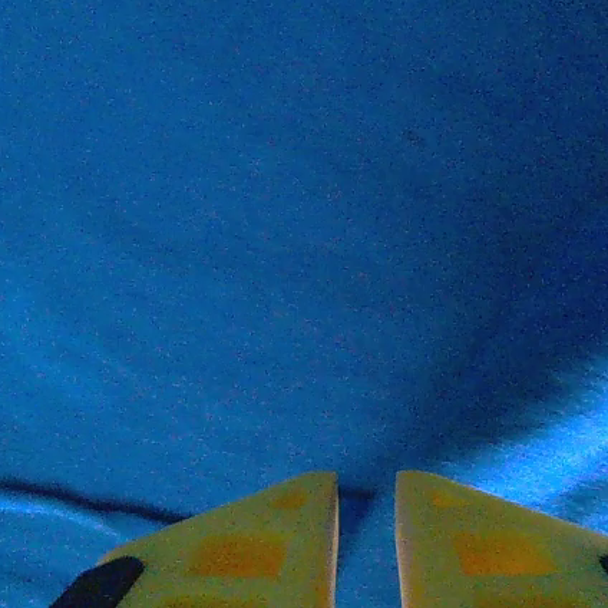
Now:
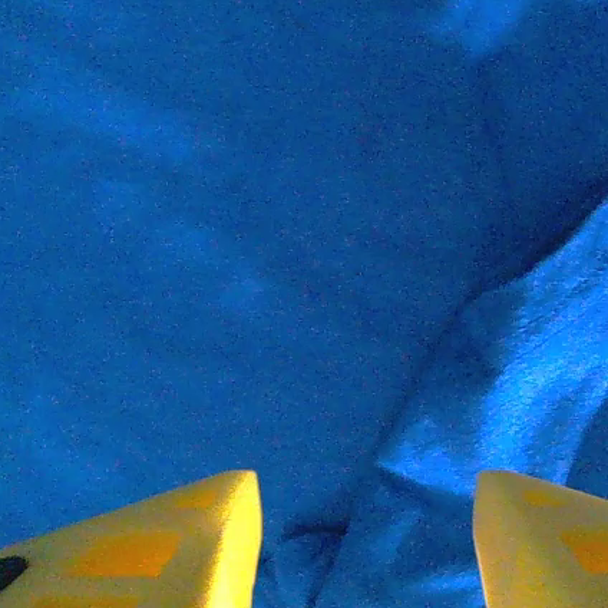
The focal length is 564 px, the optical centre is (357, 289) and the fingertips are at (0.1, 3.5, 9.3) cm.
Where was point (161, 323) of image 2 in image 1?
[142, 212]
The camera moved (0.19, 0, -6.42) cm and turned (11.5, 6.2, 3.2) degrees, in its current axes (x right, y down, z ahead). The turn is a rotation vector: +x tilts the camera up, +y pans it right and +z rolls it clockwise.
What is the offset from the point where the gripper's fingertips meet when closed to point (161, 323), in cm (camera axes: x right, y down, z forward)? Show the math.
In image 1: (142, 212)
Lens distortion: small
Corrected for the turn = (142, 212) rotated by (-11.5, -6.2, -3.2) degrees = (69, 339)
Shift in x = 69 - 161 = -92 px
Pixels from centre = 69 - 357 = -288 px
Depth = (focal length * move right - pixels from centre * move ahead) / shift = (564 * 0.19 - (-288) * (-6.42)) / (-92) = (107.16 - 1848.96) / (-92) = -1741.8 / (-92) = 18.9 cm
Right of the camera = (x - centre x) * depth / focal length = (161 - 357) * 18.9 / 564 = -6.6 cm
Down from the camera = (y - centre y) * depth / focal length = (323 - 289) * 18.9 / 564 = 1.1 cm
Offset = (right, down, depth) - fingertips = (-6.6, 1.1, 18.9) - (0.1, 3.5, 9.3) = (-6.7, -2.4, 9.6) cm
Is that point where the fingertips would close? no
